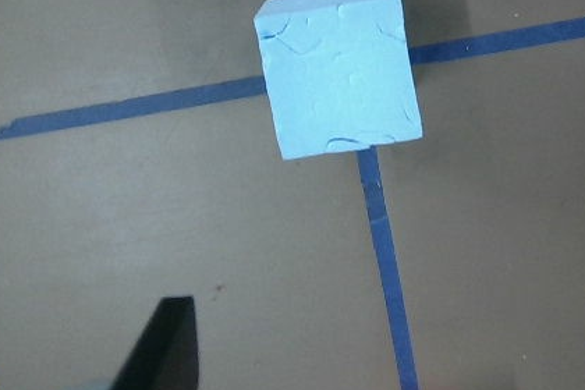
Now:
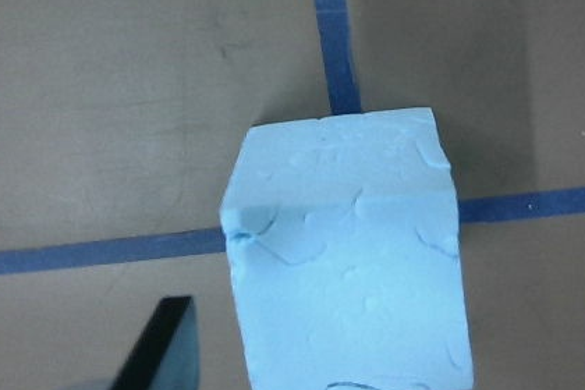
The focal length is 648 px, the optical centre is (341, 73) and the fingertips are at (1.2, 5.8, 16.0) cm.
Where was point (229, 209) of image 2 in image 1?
[259, 20]
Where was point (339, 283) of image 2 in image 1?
[331, 65]
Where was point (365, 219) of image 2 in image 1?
[345, 18]
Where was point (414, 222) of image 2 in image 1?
[376, 18]
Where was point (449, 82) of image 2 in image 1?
out of view
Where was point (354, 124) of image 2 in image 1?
out of view
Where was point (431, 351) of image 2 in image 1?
[393, 110]
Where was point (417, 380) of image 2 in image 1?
[385, 133]
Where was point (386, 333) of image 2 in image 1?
[363, 99]
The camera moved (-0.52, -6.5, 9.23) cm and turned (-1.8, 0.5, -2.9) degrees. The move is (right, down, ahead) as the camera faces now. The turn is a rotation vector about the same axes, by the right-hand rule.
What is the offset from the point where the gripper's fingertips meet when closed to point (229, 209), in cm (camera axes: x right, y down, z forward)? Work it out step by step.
Match in image 1: (259, 20)
Lens distortion: small
Without the rotation = (259, 20) rotated by (1.8, -0.5, 2.9) degrees = (256, -5)
Disparity in y = -5 - 209 = -214 px
Pixels from centre = -5 - 73 = -78 px
Depth = (focal length · move down - pixels from centre · move ahead) / disparity = (648 · (-6.5) - (-78) · 9.23) / (-214) = (-4212 - (-719.94)) / (-214) = -3492.06 / (-214) = 16.3 cm
Right of the camera = (x - centre x) · depth / focal length = (229 - 341) · 16.3 / 648 = -2.8 cm
Down from the camera = (y - centre y) · depth / focal length = (209 - 73) · 16.3 / 648 = 3.4 cm
Offset = (right, down, depth) - fingertips = (-2.8, 3.4, 16.3) - (1.2, 5.8, 16.0) = (-4.0, -2.4, 0.3) cm
Between the fingers? no
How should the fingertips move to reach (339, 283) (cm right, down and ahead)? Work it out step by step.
Match in image 1: (331, 65)
Lens distortion: small
Without the rotation = (331, 65) rotated by (1.8, -0.5, 2.9) degrees = (326, 44)
Disparity in y = 44 - 283 = -239 px
Pixels from centre = 44 - 73 = -29 px
Depth = (focal length · move down - pixels from centre · move ahead) / disparity = (648 · (-6.5) - (-29) · 9.23) / (-239) = (-4212 - (-267.67)) / (-239) = -3944.33 / (-239) = 16.5 cm
Right of the camera = (x - centre x) · depth / focal length = (339 - 341) · 16.5 / 648 = -0.1 cm
Down from the camera = (y - centre y) · depth / focal length = (283 - 73) · 16.5 / 648 = 5.3 cm
Offset = (right, down, depth) - fingertips = (-0.1, 5.3, 16.5) - (1.2, 5.8, 16.0) = (-1.3, -0.5, 0.5) cm
Between the fingers? maybe
